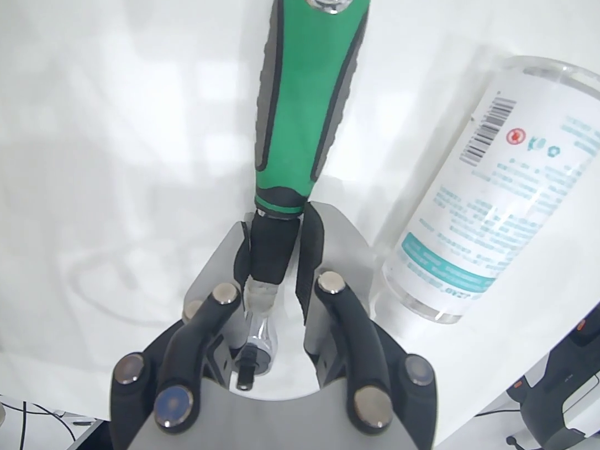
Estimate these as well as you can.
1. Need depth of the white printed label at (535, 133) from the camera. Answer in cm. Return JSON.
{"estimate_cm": 7.5}
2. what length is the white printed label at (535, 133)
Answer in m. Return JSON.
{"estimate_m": 0.085}
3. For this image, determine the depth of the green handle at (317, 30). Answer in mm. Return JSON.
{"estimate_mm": 72}
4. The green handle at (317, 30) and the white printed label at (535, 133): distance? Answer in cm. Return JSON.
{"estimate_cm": 7.0}
